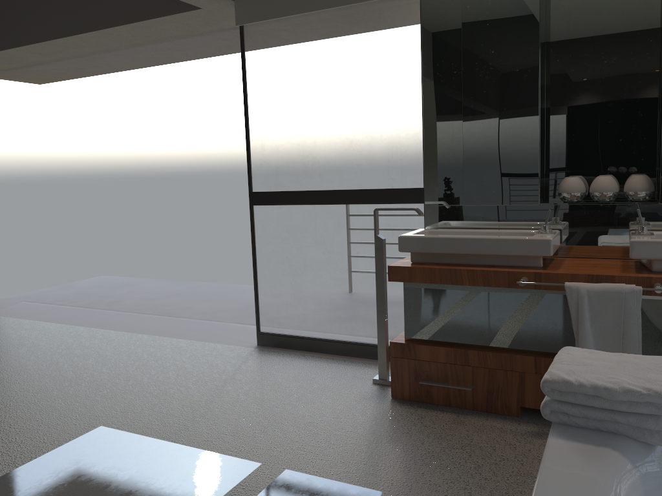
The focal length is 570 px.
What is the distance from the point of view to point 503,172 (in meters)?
3.05

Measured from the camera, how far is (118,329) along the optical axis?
4.65 meters

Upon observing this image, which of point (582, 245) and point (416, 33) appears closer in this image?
point (582, 245)

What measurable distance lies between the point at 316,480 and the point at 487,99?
2070mm

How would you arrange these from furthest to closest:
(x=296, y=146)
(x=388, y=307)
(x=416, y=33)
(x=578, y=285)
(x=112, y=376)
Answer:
(x=388, y=307) → (x=296, y=146) → (x=416, y=33) → (x=112, y=376) → (x=578, y=285)

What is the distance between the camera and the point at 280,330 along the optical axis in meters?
9.14

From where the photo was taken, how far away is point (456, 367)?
2835mm

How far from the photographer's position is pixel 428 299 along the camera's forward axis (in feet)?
9.54

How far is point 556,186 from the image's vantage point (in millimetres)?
3156

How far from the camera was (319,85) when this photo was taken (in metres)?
6.38

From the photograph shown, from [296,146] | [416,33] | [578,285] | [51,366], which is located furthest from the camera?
[296,146]

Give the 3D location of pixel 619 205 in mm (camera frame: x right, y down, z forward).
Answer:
(1423, -184, 2833)

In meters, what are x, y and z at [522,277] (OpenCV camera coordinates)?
(0.88, 0.16, 2.63)

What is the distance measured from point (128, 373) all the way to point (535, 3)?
3.12 meters

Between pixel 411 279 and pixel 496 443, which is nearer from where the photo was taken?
pixel 496 443

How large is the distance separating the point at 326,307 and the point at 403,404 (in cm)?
680

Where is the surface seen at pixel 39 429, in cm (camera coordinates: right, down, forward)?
(-142, 92, 280)

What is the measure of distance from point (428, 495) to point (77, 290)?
532cm

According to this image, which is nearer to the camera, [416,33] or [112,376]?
[112,376]

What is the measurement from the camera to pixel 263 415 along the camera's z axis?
9.39 ft

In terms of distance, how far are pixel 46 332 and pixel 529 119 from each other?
3952mm

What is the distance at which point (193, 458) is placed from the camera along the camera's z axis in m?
2.45

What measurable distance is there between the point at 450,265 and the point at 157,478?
163cm
